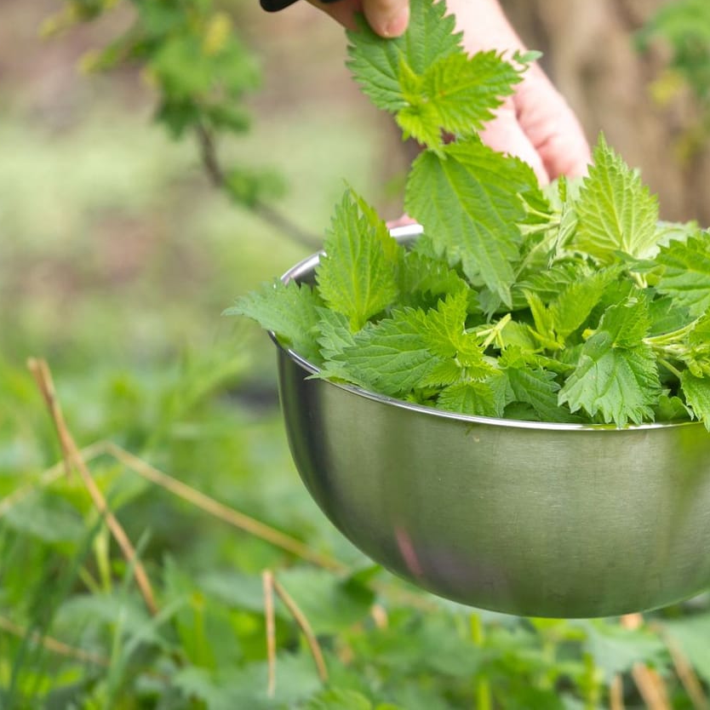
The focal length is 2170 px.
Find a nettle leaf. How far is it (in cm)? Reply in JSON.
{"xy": [432, 72], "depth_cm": 73.9}
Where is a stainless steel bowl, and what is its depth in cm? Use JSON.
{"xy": [542, 496], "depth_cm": 71.6}
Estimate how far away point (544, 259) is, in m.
0.789
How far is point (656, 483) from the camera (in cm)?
72.1
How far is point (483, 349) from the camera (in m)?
0.744
